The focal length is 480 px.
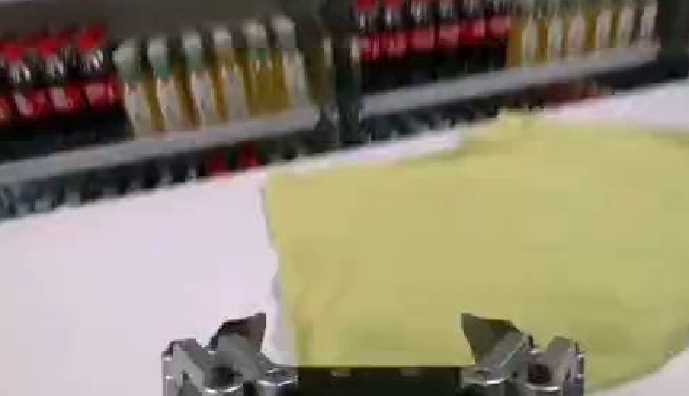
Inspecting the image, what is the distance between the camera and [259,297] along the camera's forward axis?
0.391 meters

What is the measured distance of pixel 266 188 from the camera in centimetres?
57.3

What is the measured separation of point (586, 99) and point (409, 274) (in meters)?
1.205

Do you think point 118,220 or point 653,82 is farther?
point 653,82

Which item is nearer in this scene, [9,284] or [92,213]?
[9,284]

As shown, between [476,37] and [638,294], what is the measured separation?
98.6cm

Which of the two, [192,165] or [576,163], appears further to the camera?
[192,165]

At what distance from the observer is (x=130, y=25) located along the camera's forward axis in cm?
123.3

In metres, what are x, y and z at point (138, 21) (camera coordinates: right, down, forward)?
(-0.535, -0.458, 1.237)

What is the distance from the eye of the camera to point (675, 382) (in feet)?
0.905

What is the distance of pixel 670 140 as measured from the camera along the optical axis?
22.92 inches

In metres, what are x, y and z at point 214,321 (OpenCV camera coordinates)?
(-0.101, 0.095, 0.369)

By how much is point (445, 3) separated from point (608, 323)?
1017mm

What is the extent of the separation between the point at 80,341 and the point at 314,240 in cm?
21.1

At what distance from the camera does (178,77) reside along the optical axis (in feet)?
3.501

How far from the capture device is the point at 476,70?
4.096ft

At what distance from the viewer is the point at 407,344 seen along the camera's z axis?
32.4cm

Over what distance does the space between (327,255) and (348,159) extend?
25.1 centimetres

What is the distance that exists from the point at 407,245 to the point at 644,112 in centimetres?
48.8

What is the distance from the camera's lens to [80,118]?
103.3cm

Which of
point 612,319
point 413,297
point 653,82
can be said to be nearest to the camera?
point 612,319

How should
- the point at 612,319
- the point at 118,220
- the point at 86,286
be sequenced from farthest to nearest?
the point at 118,220 > the point at 86,286 > the point at 612,319

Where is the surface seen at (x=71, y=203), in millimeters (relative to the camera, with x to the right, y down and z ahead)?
(-648, 12, 1122)
